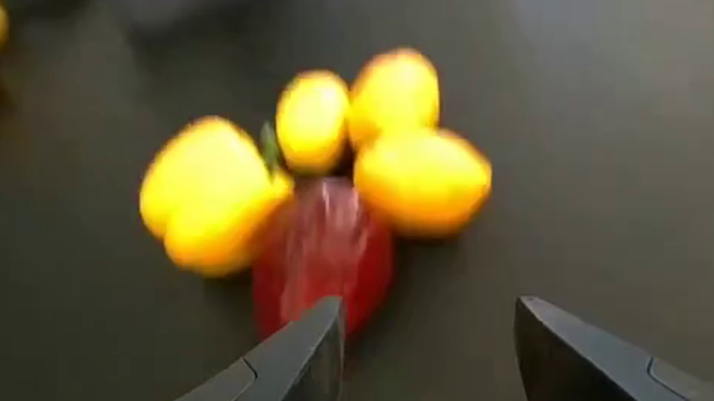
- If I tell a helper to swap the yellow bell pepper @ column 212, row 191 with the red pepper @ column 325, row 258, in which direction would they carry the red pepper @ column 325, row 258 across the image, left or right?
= left
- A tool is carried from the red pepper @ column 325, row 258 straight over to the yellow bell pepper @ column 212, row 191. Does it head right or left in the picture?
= left
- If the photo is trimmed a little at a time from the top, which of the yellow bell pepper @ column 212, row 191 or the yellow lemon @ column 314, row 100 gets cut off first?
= the yellow lemon
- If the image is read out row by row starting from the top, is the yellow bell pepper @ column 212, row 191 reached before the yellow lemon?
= no
